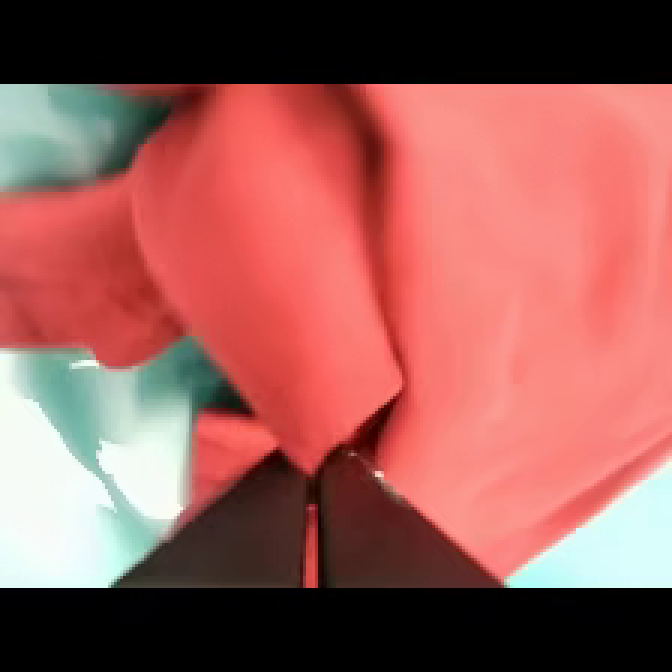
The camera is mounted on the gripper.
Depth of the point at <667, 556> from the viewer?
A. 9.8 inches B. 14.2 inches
B
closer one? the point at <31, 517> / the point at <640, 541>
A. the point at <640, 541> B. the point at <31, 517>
B
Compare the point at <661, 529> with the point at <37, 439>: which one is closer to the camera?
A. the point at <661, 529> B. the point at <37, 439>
B
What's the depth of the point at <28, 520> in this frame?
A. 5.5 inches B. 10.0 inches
B
